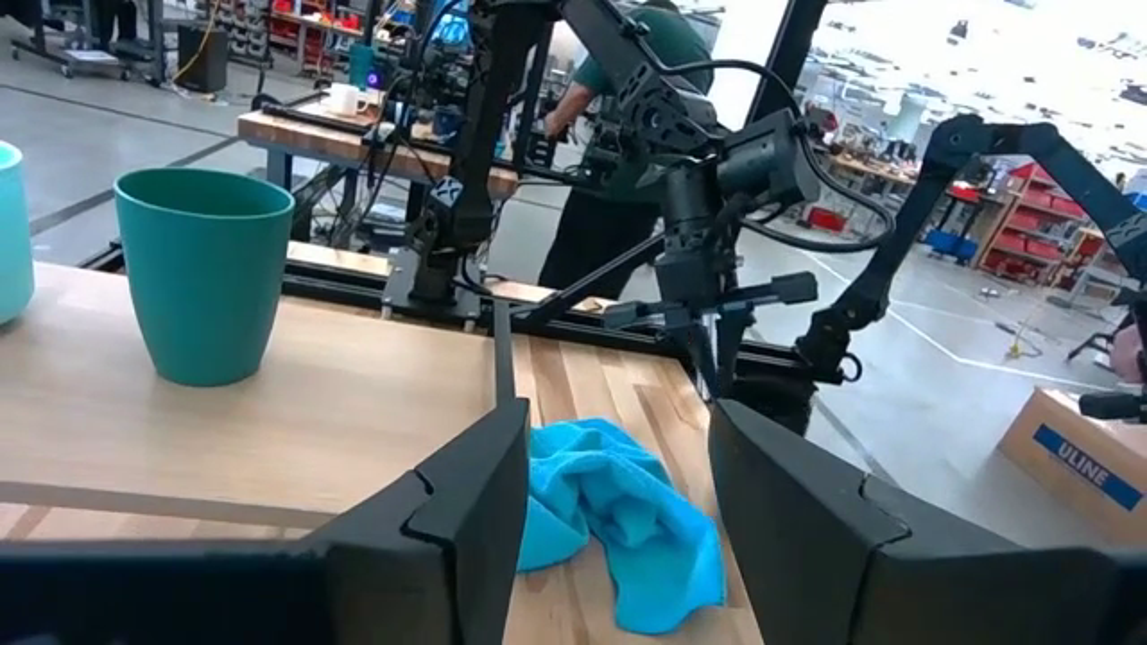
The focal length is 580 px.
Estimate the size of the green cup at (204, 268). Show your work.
Physical span: about 11.9 cm
Edge pixels: (204, 171), (204, 386)
Span in the image = 386 - 171 = 215 px
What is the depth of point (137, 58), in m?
4.778
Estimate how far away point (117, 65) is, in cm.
466.8
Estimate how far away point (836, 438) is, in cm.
250.0
